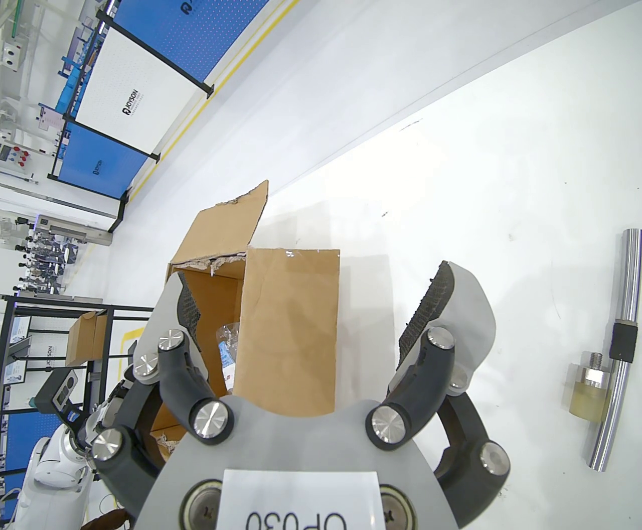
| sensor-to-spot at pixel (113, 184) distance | 3.50 m. |
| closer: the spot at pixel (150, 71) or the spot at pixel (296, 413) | The spot at pixel (296, 413). |
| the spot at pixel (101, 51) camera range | 2.06 m. |
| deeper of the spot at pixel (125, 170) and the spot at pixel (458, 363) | The spot at pixel (125, 170). |
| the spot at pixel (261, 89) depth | 1.96 m. |
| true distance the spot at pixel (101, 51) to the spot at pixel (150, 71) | 0.44 m. |
